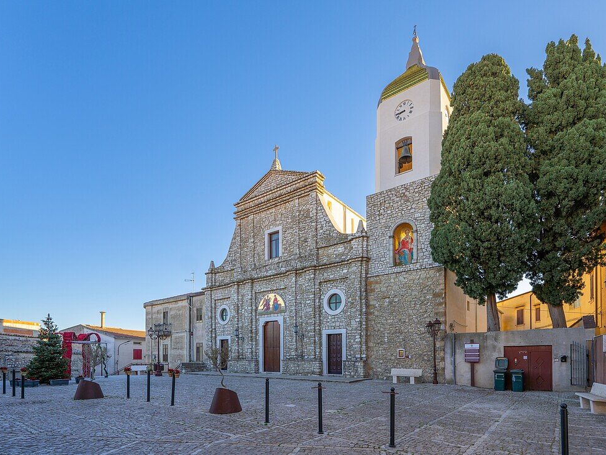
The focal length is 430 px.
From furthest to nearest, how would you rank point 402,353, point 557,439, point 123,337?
point 123,337, point 402,353, point 557,439

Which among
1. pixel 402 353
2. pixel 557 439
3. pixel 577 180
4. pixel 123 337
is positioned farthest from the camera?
pixel 123 337

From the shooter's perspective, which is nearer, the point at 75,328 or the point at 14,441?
the point at 14,441

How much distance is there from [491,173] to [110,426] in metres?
14.1

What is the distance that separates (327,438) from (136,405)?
6.49 m

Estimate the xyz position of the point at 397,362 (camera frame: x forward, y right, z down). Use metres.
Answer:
(19.37, 4.23, 6.04)

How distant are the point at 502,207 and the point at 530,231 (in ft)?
4.12

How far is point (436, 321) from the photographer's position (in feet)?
58.6

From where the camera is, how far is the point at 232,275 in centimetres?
2906

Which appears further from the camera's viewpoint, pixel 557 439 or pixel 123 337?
pixel 123 337

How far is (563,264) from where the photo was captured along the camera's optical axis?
14482 mm

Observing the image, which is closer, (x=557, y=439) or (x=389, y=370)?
(x=557, y=439)

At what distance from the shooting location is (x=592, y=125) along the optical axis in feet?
46.3

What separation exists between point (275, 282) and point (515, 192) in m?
14.9

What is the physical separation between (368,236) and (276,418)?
43.4 ft

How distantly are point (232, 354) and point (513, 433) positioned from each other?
21390 millimetres

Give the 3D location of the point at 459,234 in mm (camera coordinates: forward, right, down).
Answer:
(15797, 5760, 277)

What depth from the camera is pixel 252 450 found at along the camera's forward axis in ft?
22.7

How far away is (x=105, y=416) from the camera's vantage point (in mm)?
10149

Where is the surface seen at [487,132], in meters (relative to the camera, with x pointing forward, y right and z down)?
(15.77, 6.76, -3.48)

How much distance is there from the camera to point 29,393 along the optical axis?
15.4 metres

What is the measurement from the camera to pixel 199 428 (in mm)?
8565

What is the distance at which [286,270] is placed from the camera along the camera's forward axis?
82.3 feet
